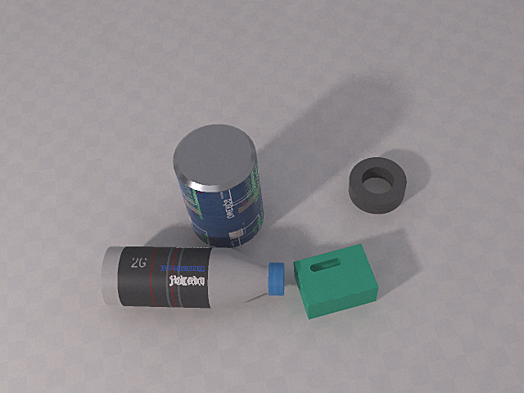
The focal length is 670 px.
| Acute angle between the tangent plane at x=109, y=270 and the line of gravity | 74 deg |
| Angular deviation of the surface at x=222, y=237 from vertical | 0 deg |
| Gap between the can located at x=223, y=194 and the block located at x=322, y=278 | 57 millimeters |
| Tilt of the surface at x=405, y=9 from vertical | 90 deg |
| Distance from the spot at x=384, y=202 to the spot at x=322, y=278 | 107 millimeters |
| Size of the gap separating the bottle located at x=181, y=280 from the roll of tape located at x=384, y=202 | 106 millimeters |
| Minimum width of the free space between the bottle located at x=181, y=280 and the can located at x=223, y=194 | 15 millimeters |
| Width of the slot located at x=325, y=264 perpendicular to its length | 8 millimeters |
